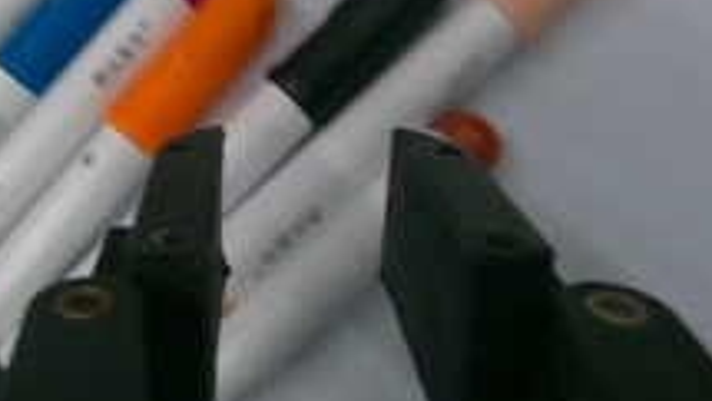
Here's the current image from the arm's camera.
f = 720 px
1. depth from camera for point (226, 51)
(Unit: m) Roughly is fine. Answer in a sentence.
Point (226, 51) is at a depth of 0.15 metres.
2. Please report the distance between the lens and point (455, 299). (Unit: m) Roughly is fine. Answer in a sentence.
Looking through the camera, point (455, 299) is about 0.08 metres away.
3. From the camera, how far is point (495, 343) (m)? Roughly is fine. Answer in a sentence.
Point (495, 343) lies at roughly 0.08 metres from the camera.
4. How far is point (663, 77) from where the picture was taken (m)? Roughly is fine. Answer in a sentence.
Point (663, 77) is at a depth of 0.16 metres.
